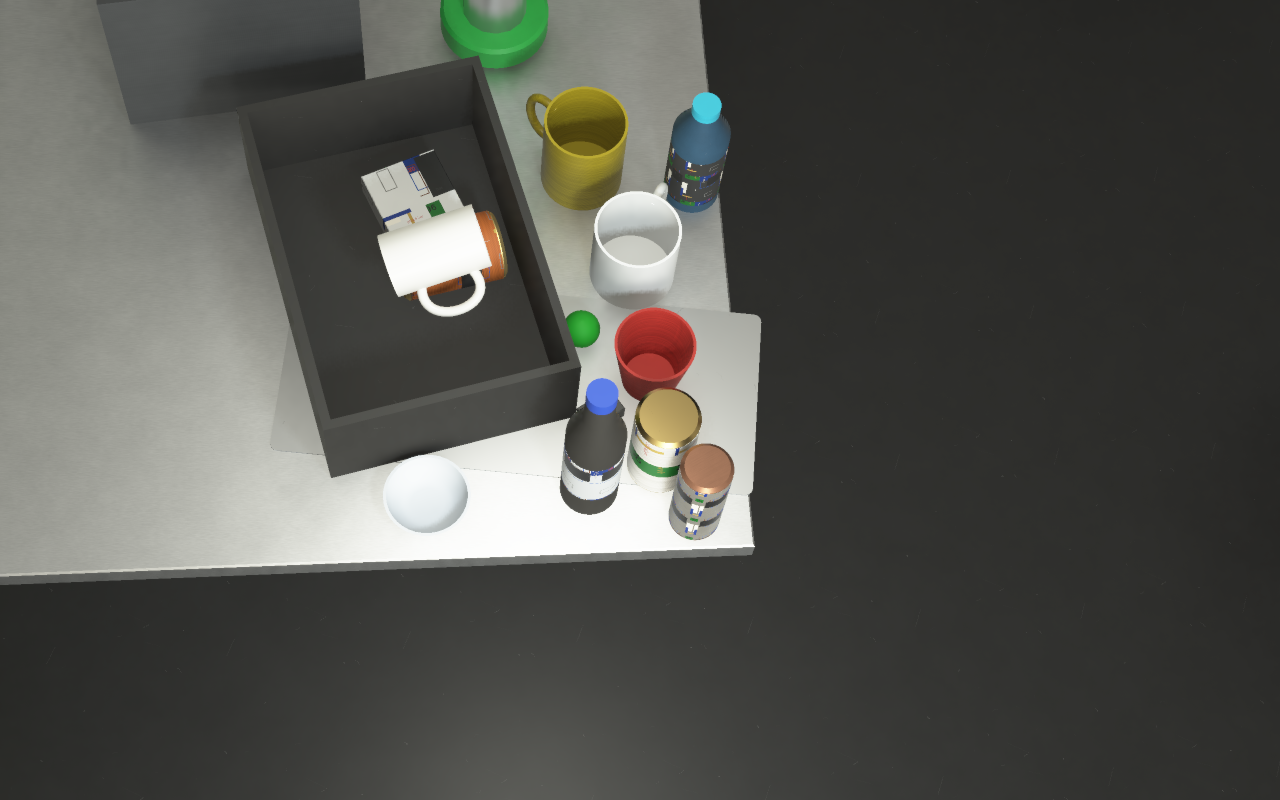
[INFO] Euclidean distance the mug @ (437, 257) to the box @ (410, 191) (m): 0.17
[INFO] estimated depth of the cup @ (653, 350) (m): 2.11
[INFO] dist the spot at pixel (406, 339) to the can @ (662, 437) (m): 0.33
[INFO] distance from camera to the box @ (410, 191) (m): 2.14
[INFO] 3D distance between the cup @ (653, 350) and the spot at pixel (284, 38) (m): 0.51
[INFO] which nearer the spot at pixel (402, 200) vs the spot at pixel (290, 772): spot at pixel (402, 200)
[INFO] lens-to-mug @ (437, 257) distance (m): 2.00
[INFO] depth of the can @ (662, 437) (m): 1.95
